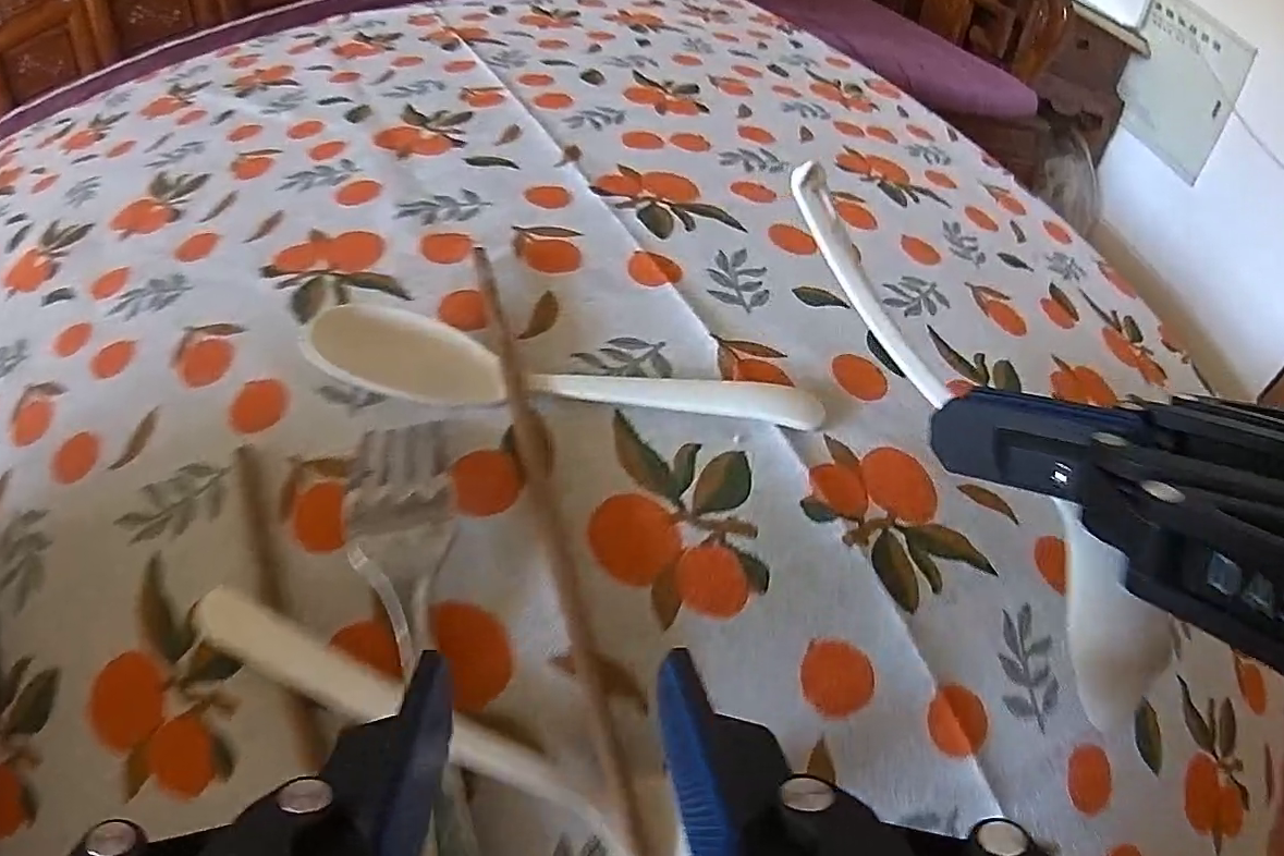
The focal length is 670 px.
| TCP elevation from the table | 2.3 cm |
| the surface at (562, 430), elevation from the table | 0.0 cm |
